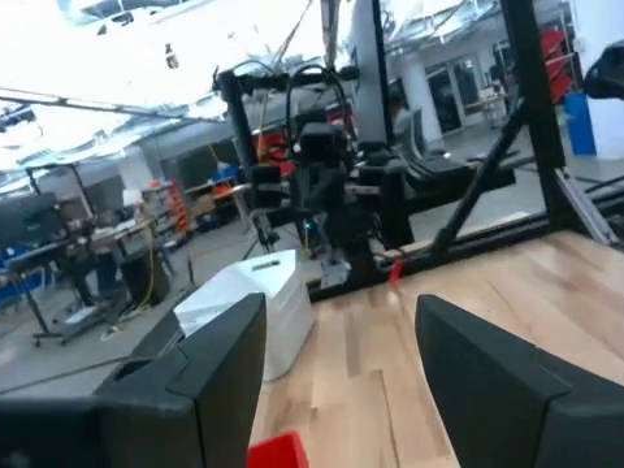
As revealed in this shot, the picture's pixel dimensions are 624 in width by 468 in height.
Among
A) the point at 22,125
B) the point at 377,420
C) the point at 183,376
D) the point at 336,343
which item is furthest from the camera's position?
the point at 22,125

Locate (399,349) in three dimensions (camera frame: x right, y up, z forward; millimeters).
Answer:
(106, -139, 509)

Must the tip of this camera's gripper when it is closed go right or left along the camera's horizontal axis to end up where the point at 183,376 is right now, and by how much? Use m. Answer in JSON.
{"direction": "left", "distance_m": 0.027}

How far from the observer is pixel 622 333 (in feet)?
1.32

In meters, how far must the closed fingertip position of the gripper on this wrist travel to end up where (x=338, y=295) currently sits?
0.63

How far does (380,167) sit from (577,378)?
0.52 meters

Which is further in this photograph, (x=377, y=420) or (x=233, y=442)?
(x=377, y=420)

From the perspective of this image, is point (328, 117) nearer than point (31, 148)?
Yes

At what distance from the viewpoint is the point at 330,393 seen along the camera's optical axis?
47.5 centimetres

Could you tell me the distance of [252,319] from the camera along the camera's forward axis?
0.288 ft

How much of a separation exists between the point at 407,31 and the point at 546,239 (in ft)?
13.16

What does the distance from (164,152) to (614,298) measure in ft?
15.88

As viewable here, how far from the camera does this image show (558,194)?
0.70m

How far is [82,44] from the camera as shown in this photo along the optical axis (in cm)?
434.1

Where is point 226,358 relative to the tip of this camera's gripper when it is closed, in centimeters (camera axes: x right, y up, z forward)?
(-2.2, -0.1, -4.0)

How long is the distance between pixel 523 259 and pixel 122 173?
478.1 centimetres

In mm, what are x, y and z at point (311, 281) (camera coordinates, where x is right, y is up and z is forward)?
(-1, -86, 764)

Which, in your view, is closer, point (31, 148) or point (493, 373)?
point (493, 373)

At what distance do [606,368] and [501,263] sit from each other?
266 mm

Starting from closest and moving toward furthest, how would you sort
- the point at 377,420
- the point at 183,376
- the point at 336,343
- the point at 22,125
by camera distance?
the point at 183,376, the point at 377,420, the point at 336,343, the point at 22,125

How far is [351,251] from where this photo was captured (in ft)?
2.55

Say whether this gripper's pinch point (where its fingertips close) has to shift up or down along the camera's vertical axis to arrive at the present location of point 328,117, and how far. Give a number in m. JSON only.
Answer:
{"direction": "up", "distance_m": 0.186}

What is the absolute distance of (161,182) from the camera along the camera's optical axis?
187.78 inches

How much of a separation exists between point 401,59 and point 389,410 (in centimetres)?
423.7

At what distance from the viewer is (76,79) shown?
4.44 meters

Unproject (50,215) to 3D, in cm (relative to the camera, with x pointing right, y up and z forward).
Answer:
(-262.8, 18.9, 415.2)

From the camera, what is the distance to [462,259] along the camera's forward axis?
0.70 metres
